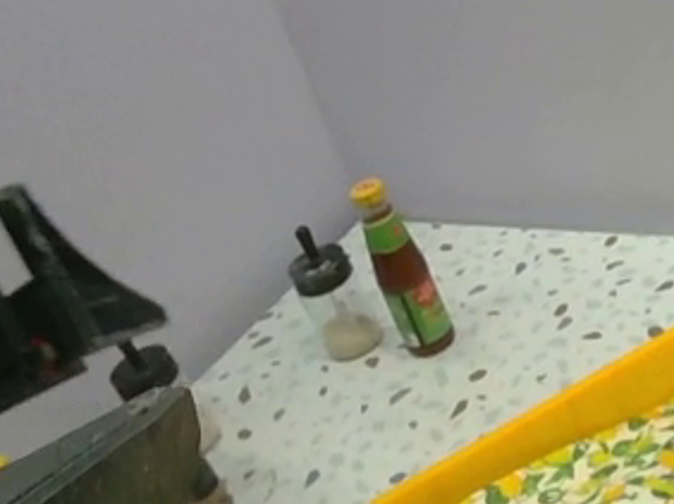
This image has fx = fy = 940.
How far from the spot at pixel [620, 158] is the spot at pixel [20, 10]? Give it in centimeters. Number only.
61.5
How far off is the spot at pixel [405, 378] from whoever took this picture? Give it in centimeters. Number only.
93.3
For this image, determine the depth of the spot at pixel [620, 158]. Give it in centimeters. Number only.
97.8
Can you tell how much farther the camera is from the spot at pixel [213, 166] than from the spot at pixel [555, 342]? Give it in centimeters. Number only.
24.6
